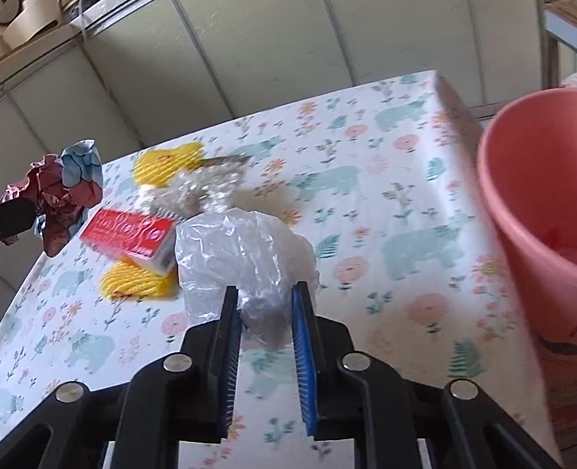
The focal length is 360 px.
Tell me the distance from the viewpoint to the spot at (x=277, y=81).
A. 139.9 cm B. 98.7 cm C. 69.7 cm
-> B
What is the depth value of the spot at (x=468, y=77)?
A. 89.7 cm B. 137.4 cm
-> A
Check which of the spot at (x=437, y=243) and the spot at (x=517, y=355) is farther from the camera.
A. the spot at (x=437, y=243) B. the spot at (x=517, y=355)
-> A
